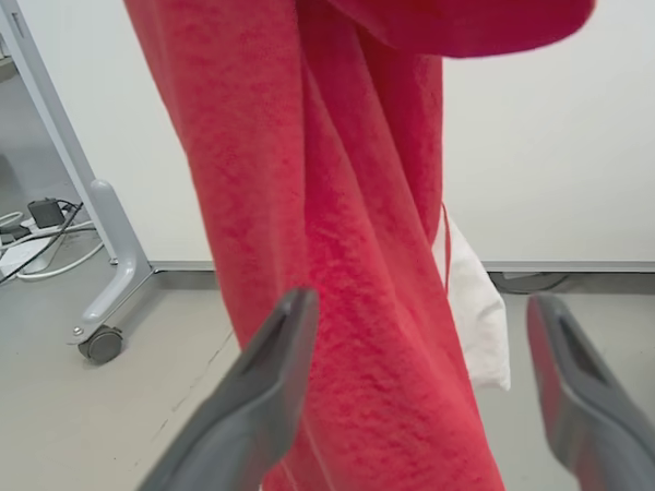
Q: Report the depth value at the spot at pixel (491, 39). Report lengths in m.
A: The camera is 0.11 meters from the spot at pixel (491, 39).
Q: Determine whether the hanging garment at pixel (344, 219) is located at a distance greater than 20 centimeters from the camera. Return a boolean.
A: false
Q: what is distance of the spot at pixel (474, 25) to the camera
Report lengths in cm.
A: Maybe 11 centimeters.
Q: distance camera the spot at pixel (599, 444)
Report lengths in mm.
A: Roughly 65 millimeters from the viewpoint.
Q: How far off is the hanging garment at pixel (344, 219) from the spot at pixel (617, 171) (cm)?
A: I get 69 centimeters.
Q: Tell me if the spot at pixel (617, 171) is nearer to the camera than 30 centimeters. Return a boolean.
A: false
